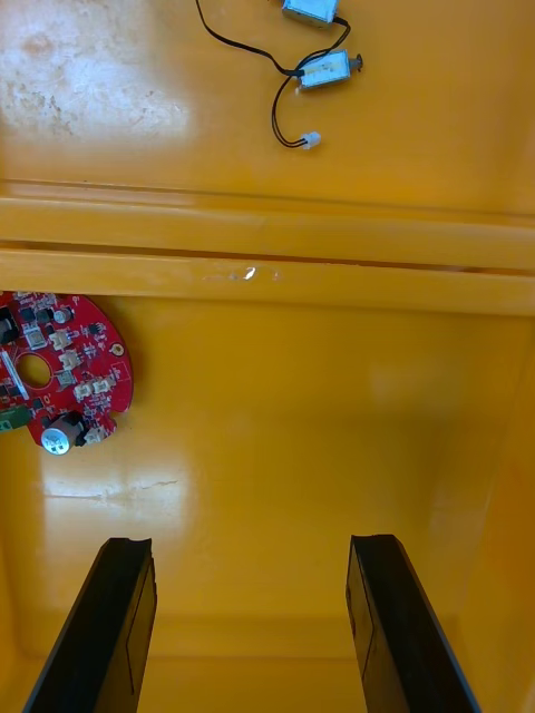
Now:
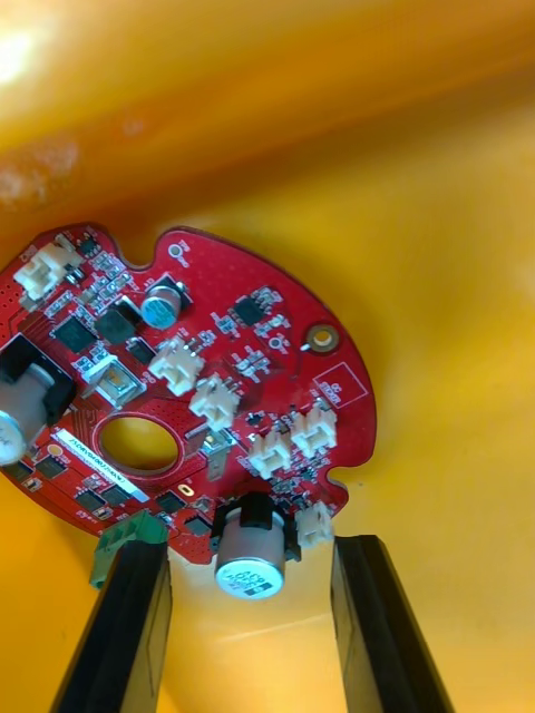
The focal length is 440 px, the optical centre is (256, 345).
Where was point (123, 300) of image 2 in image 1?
[50, 308]
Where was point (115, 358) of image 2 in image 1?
[39, 328]
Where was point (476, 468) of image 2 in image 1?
[182, 433]
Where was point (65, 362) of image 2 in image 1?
[19, 323]
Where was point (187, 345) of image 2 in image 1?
[67, 333]
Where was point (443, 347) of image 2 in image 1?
[175, 371]
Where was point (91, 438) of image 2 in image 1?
[15, 359]
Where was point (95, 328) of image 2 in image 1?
[36, 314]
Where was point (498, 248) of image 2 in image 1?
[202, 340]
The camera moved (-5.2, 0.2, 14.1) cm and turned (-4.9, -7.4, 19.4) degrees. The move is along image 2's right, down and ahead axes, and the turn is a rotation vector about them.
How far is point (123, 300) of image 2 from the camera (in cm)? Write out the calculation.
In image 1: (50, 308)
Lens distortion: small
Corrected for the turn = (50, 308) rotated by (4.9, 7.4, -19.4) degrees = (107, 332)
Parallax in y = 332 - 300 = 32 px
Pixels from centre = 332 - 345 = -13 px
Depth = (focal length · move down - pixels from centre · move ahead) / parallax = (440 · 0.2 - (-13) · 14.1) / 32 = (88 - (-183.3)) / 32 = 271.3 / 32 = 8.5 cm
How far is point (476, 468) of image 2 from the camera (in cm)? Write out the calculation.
In image 1: (182, 433)
Lens distortion: small
Corrected for the turn = (182, 433) rotated by (4.9, 7.4, -19.4) degrees = (265, 404)
Parallax in x = 265 - 476 = -211 px
Pixels from centre = 265 - 256 = 9 px
Depth = (focal length · move right - pixels from centre · move ahead) / parallax = (440 · (-5.2) - 9 · 14.1) / (-211) = (-2288 - 126.9) / (-211) = -2414.9 / (-211) = 11.4 cm
